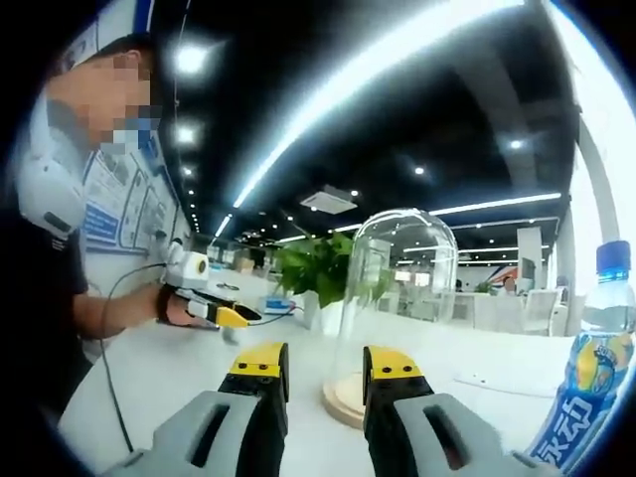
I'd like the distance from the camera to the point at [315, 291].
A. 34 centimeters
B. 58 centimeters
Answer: B.
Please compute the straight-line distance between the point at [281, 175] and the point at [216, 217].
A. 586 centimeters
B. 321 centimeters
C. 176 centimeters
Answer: B.
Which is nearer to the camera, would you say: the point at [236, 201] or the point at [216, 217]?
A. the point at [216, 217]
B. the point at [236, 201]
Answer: B.
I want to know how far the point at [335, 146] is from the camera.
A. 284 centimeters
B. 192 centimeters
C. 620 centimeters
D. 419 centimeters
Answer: A.
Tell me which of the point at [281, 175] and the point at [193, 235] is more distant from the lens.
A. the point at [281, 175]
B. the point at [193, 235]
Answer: B.
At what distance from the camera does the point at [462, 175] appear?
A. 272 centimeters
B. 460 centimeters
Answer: A.
